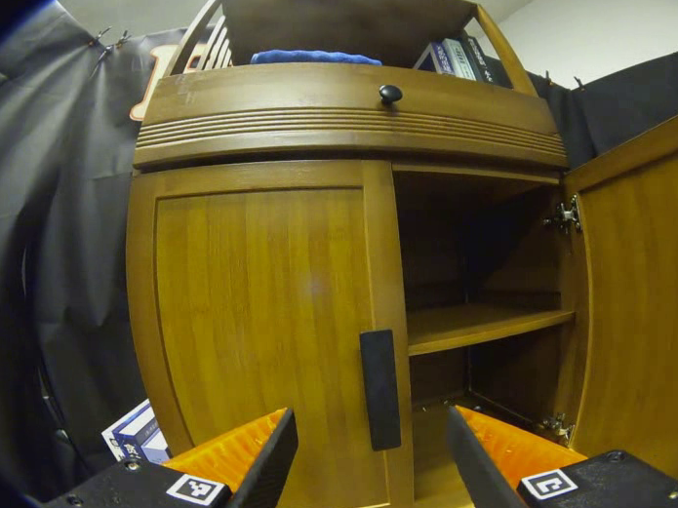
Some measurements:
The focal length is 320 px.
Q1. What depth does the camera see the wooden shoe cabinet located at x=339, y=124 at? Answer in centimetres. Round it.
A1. 29 centimetres

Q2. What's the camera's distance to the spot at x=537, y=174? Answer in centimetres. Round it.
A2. 34 centimetres

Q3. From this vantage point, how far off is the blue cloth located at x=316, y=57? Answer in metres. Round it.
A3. 0.33 metres

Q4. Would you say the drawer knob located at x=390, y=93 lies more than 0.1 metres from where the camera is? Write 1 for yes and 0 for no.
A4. 1

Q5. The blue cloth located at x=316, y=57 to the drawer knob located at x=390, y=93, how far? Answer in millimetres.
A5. 136 millimetres

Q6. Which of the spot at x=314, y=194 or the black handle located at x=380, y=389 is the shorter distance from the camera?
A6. The black handle located at x=380, y=389

